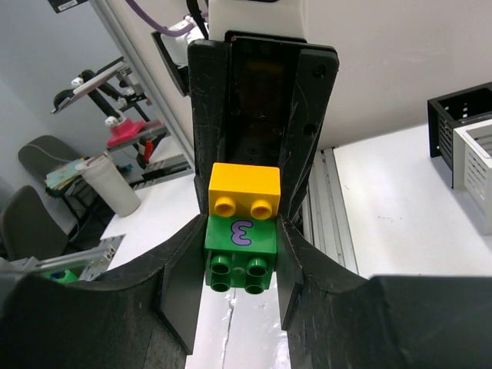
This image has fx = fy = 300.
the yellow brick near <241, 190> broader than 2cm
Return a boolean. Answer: true
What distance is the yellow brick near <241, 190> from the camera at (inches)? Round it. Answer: Somewhere near 5in.
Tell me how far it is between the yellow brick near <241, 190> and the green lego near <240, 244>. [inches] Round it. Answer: About 1in, straight-line.
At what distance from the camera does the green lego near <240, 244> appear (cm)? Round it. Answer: Approximately 13cm.
